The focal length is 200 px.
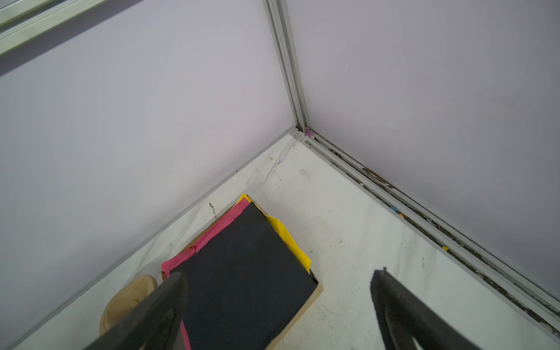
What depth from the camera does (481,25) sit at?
184mm

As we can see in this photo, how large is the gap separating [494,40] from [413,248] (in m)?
0.272

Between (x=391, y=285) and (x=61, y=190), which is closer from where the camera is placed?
(x=391, y=285)

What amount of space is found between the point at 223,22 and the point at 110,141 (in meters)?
0.291

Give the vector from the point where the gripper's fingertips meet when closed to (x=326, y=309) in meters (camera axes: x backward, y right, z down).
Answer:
(-0.212, 0.079, 0.155)

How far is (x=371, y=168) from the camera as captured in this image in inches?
18.39

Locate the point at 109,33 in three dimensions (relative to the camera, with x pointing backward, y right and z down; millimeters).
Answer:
(-287, -246, -186)

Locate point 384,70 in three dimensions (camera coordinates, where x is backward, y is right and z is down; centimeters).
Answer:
(-29.1, 16.0, -13.7)

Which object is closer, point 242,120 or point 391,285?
point 391,285

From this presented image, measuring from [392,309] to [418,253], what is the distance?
12.08 inches

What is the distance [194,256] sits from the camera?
37.2cm

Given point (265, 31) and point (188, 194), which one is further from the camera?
point (188, 194)

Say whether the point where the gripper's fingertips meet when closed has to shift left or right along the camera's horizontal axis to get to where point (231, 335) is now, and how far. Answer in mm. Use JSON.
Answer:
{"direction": "left", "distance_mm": 65}

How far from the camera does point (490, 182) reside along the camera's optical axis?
0.263 metres

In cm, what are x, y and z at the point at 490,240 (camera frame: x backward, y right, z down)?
(-31.5, 34.4, 10.8)

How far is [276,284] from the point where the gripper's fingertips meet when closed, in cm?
24.2

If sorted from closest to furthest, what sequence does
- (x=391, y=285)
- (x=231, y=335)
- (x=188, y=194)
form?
1. (x=391, y=285)
2. (x=231, y=335)
3. (x=188, y=194)

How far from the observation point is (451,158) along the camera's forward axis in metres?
0.287

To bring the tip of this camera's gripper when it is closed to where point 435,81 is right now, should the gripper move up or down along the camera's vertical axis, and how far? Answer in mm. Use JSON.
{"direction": "up", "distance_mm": 152}

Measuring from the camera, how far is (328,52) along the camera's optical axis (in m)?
0.359

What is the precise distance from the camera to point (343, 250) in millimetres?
347

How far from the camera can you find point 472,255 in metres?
0.307

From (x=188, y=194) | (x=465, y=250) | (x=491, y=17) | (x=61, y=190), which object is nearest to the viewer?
(x=491, y=17)

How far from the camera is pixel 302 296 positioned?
283mm

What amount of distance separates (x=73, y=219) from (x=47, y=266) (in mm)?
122

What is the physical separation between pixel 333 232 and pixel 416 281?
0.137 meters

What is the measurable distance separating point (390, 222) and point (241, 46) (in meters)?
0.429
